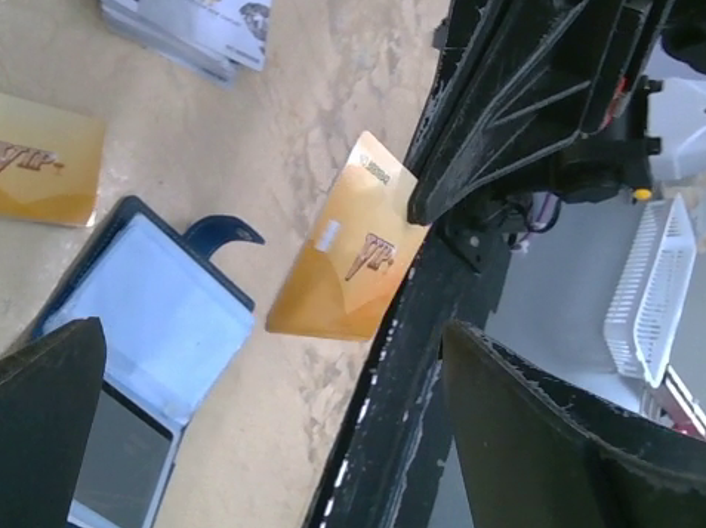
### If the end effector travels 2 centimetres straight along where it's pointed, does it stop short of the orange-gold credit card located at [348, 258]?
yes

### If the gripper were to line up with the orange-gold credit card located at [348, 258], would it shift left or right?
Confirmed: right.

